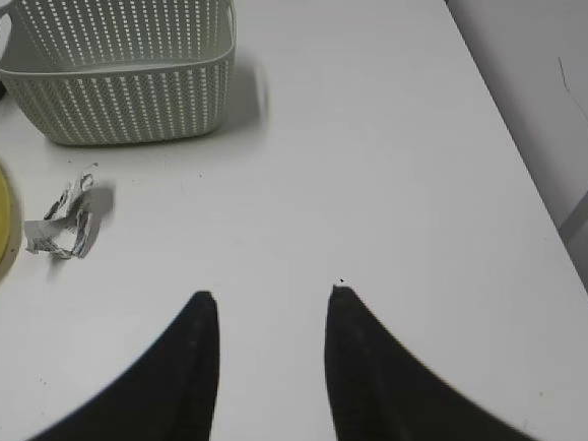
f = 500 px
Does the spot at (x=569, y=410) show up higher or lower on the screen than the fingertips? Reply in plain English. In the picture, the spot at (x=569, y=410) appears lower than the fingertips.
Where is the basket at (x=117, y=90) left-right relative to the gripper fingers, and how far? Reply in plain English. Maybe 12.4 centimeters to the left.
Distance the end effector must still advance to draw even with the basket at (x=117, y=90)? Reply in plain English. 32.4 centimeters from the fingertips.
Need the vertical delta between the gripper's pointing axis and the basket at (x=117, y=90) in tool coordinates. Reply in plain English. Just 0.3 centimeters up.
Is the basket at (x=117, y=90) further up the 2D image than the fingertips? Yes.
